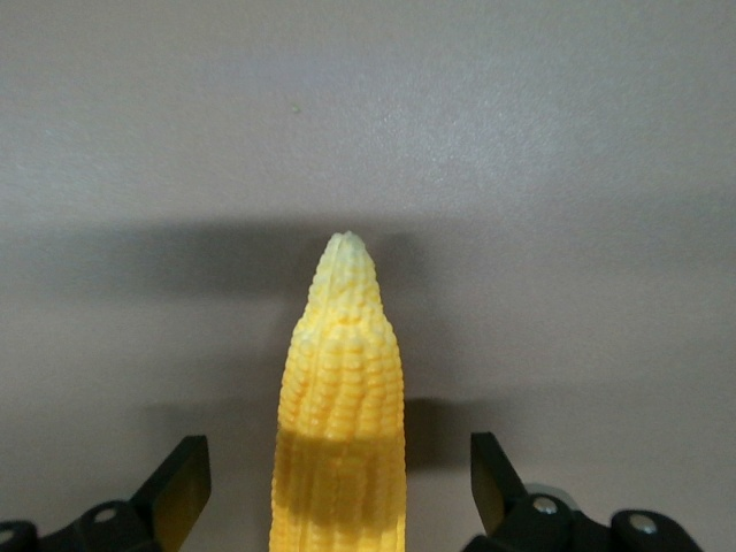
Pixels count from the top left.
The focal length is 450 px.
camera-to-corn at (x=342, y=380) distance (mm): 134
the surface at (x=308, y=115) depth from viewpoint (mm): 155
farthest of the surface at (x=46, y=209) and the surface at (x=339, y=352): surface at (x=46, y=209)
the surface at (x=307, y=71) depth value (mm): 153
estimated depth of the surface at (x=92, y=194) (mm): 161
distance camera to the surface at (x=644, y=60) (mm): 151
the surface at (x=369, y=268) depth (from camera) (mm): 146
